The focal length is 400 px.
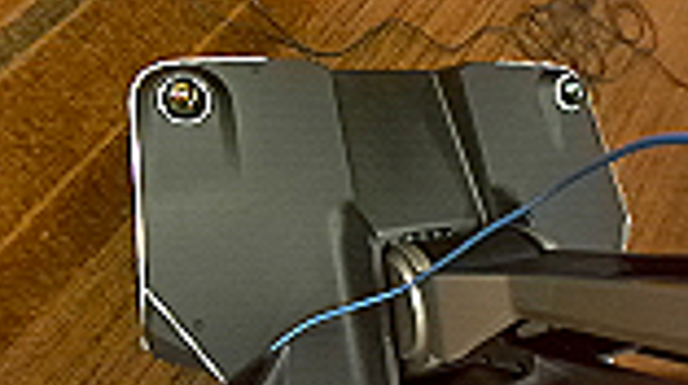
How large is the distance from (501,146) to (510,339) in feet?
1.004

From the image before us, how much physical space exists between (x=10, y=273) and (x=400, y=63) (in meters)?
0.788

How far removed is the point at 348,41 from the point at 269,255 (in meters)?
0.574

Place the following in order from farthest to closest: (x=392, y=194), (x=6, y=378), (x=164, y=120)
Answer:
1. (x=6, y=378)
2. (x=392, y=194)
3. (x=164, y=120)

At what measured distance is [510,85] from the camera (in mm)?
567

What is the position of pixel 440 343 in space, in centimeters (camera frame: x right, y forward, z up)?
(8.1, 33.3, -12.8)

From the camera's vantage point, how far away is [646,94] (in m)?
1.145

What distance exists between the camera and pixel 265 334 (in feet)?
1.253

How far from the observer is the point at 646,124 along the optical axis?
1.130 metres

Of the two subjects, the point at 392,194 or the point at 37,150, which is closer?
the point at 392,194

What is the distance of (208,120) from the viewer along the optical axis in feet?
1.372

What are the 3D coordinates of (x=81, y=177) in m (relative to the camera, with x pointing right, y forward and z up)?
(-0.421, 0.638, 0.025)

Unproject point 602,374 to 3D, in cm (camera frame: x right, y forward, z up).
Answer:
(16.2, 24.6, -11.4)

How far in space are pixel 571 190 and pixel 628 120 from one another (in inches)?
28.39

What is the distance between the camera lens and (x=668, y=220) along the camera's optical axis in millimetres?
1096

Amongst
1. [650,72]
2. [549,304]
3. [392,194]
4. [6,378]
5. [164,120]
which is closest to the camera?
[549,304]

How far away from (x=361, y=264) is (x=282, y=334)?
101mm

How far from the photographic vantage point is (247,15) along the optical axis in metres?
0.759

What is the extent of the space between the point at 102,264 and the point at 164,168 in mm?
340

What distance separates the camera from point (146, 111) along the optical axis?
1.312 ft

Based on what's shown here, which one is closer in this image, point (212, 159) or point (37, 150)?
point (212, 159)

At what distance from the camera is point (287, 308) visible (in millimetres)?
393

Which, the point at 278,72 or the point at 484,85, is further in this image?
the point at 484,85
